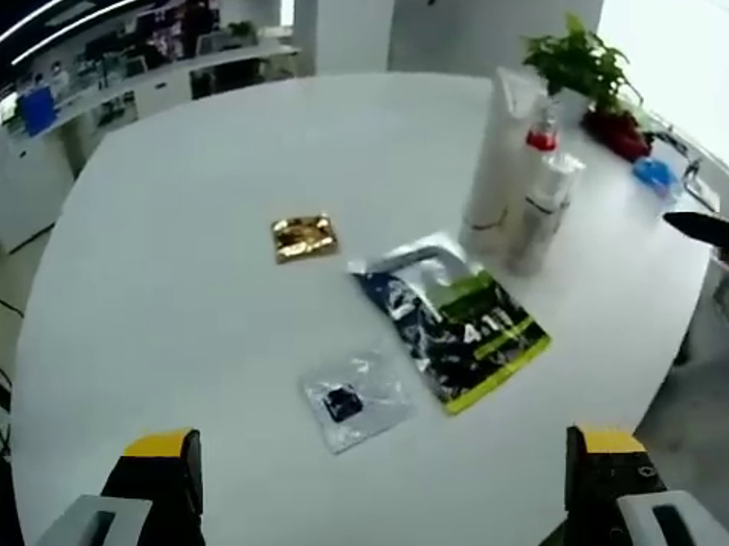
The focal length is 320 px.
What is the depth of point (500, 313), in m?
0.265
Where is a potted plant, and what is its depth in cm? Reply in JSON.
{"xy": [584, 64], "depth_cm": 60.9}
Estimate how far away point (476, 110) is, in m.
0.718
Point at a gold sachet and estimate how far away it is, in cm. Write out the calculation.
Position in the image: (304, 237)
Endpoints: (274, 243), (334, 231)
Size in the image = √((334 - 274)² + (243 - 231)²) = 61 px
Actual size ≈ 6.3 cm
Depth = focal length · actual size / size in the image = 320 · 6.3 / 61 = 33.0 cm
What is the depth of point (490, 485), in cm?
17.4
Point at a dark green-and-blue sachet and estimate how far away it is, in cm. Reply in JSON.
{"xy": [455, 321], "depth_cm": 25.8}
